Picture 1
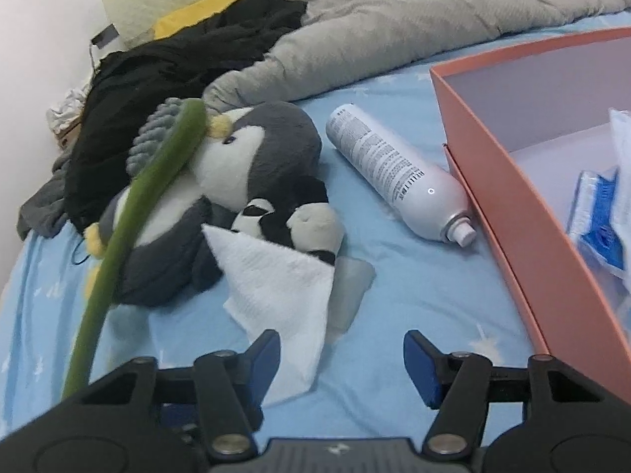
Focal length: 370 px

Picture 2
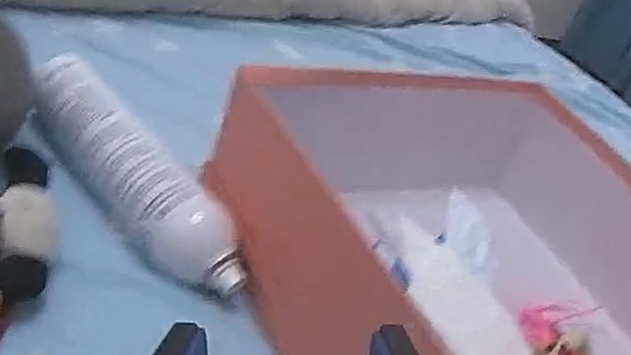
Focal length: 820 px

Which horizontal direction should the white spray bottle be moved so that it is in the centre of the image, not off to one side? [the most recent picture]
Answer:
right
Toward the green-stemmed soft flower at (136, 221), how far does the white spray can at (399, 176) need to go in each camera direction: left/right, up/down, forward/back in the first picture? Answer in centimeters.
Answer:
left: 26.4; down: 3.5; forward: 2.2
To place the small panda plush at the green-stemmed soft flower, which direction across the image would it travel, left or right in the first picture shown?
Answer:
left
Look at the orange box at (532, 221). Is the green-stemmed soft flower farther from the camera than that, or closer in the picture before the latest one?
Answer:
farther
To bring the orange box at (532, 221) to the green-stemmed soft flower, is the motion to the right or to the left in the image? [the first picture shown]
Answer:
left
